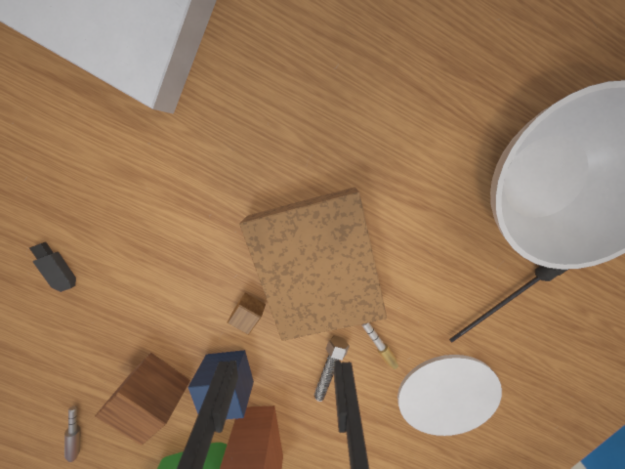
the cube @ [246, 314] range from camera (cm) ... 20
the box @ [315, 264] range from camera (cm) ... 18
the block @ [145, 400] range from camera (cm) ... 21
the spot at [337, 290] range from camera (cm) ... 19
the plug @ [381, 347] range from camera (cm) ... 22
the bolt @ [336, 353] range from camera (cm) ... 21
